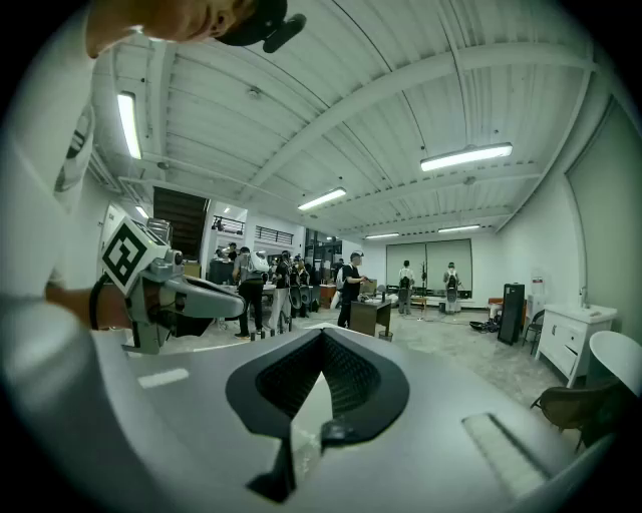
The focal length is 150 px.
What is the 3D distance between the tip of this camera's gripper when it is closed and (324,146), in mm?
2249

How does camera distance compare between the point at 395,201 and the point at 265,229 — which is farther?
the point at 265,229

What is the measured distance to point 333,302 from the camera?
291.6 centimetres

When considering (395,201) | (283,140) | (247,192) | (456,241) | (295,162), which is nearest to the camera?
(283,140)

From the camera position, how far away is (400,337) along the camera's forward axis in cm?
255.9

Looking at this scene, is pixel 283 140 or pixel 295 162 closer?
pixel 283 140

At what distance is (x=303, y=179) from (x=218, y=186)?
1.837m

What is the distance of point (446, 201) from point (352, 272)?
2709 millimetres

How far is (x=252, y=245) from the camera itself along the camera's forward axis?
10.840 ft

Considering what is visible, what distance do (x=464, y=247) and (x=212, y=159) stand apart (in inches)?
283.07

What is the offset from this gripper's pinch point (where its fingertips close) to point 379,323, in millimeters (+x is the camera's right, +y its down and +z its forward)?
(1106, 1350, 2672)

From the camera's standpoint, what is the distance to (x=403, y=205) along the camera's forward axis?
10.867 ft

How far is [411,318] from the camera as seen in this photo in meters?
3.786

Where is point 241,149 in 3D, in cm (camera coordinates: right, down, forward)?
(-122.6, -152.2, 179.7)

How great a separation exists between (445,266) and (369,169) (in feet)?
15.261

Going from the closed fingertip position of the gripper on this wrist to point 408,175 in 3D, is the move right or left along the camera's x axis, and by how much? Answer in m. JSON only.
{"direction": "right", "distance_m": 1.422}

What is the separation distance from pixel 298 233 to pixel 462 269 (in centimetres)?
612.1

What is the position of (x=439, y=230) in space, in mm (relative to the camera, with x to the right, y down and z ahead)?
(3279, -639, 3688)

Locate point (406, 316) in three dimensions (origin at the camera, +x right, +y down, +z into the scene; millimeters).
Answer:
(2454, 1888, 4024)

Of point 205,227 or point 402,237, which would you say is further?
point 402,237

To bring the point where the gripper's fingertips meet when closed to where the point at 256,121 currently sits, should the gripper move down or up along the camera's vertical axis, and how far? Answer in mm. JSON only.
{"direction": "up", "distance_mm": 1621}

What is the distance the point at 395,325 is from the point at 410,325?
1.237ft

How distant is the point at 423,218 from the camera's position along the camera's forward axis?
3758 millimetres

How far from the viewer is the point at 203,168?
71.98 inches

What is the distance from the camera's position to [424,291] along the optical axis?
4.916m

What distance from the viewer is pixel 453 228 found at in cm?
335.5

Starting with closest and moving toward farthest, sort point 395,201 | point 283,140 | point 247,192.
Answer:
point 283,140 → point 247,192 → point 395,201
